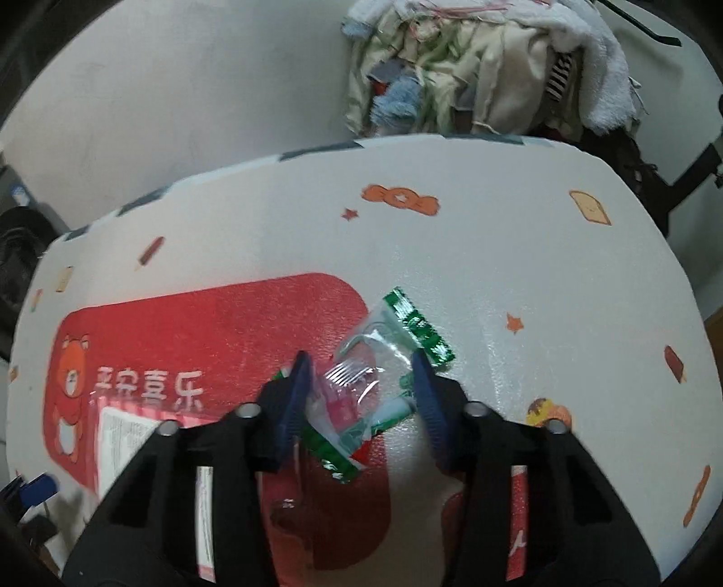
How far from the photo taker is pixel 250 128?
0.778 m

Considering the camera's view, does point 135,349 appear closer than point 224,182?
Yes

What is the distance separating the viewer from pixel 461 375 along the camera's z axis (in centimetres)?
13.2

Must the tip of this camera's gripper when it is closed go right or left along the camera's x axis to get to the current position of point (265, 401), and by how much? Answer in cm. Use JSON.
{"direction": "left", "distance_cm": 3.4}

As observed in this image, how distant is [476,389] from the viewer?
12.7 cm

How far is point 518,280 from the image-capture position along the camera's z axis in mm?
157

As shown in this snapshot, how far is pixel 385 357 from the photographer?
0.454 feet

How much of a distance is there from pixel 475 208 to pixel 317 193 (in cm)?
12.7

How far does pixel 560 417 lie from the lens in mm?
111

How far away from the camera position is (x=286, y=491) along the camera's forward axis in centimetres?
10.7

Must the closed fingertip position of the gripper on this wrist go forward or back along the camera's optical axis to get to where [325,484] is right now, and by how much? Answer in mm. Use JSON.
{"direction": "back", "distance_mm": 19}

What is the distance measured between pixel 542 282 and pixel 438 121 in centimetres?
45.8

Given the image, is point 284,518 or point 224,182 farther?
point 224,182

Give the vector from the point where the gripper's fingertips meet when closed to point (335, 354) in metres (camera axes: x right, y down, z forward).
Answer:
(-0.015, -0.002, 0.016)

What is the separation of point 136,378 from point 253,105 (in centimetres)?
89.9

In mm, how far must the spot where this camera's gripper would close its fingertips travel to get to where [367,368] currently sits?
9

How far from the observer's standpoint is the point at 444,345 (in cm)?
13.5

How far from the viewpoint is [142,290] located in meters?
0.187

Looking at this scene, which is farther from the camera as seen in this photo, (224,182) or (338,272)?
(224,182)

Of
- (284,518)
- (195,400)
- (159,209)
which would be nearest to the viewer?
(284,518)

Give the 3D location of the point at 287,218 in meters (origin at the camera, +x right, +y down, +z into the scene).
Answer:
(-0.058, -0.055, 0.206)

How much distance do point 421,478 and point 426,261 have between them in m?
0.126

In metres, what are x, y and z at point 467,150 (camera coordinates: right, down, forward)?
(0.104, -0.137, 0.237)

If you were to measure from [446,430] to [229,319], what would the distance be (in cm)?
14.5

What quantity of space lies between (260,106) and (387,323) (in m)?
0.921

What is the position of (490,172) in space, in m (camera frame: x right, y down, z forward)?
(0.117, -0.105, 0.217)

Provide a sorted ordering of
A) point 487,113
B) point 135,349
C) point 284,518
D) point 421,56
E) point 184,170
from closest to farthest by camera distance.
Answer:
point 284,518 → point 135,349 → point 487,113 → point 421,56 → point 184,170
